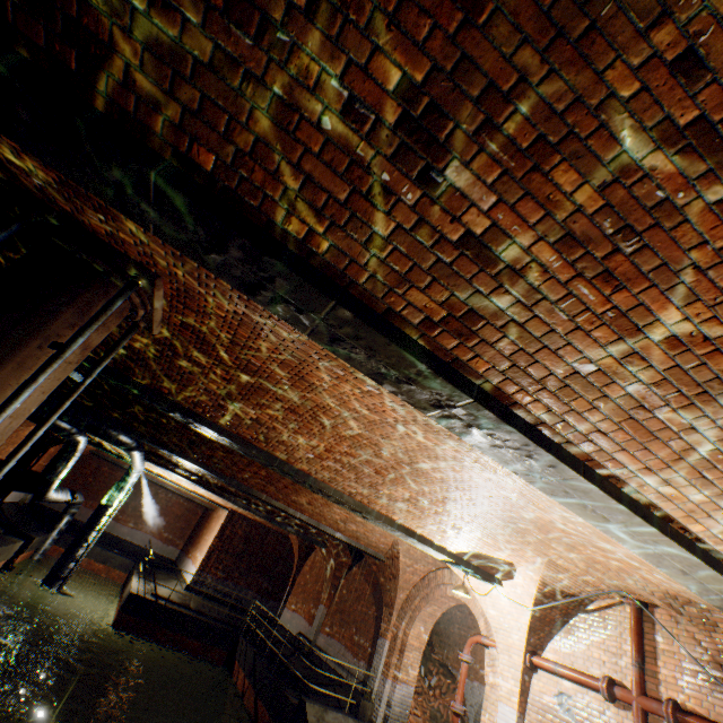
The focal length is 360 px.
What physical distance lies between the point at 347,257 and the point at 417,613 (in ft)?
41.8

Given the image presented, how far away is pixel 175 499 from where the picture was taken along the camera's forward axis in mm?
26812

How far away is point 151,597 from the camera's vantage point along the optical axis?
50.0ft

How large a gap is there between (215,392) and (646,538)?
225 inches

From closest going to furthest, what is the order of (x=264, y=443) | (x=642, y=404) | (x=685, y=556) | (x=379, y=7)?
1. (x=379, y=7)
2. (x=642, y=404)
3. (x=685, y=556)
4. (x=264, y=443)

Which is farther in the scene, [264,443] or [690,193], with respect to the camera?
[264,443]

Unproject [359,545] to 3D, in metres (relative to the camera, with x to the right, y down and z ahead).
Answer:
(-0.06, 6.15, 12.11)

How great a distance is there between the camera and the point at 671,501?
3178 mm

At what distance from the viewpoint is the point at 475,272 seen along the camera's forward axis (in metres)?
2.15

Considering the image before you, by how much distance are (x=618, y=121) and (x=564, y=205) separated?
37 cm

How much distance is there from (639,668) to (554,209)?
8638 millimetres

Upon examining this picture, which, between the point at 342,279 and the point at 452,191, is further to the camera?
the point at 342,279

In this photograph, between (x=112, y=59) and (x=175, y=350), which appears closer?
(x=112, y=59)

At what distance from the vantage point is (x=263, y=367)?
471cm

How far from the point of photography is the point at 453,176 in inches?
71.6

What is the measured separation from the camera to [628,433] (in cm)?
274

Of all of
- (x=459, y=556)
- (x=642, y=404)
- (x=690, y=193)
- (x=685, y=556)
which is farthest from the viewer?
(x=459, y=556)

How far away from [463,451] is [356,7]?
12.5 feet

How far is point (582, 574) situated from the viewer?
22.7 feet

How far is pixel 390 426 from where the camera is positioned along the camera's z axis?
4.65m

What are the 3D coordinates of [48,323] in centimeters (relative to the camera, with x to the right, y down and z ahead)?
(-289, -35, 334)

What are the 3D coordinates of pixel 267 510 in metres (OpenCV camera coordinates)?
(-3.98, 6.27, 15.26)

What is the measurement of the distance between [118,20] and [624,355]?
3.27 meters
